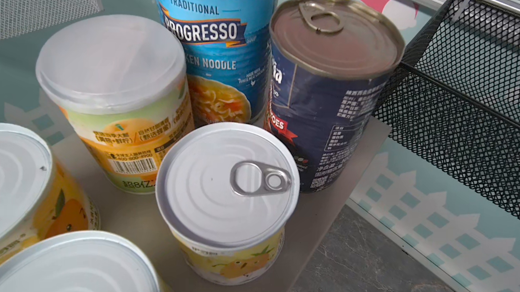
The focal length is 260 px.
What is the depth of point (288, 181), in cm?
14.2
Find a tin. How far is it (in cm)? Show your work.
Location: (338, 46)
Edges: (272, 67), (369, 116)
Size in the image = sqrt((369 - 272)**2 + (116 - 67)**2) = 109 px
Real size ~ 6.0 cm
Depth = focal length * real size / size in the image = 260 * 6.0 / 109 = 14.3 cm
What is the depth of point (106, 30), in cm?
15.3
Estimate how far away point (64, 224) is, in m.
0.139
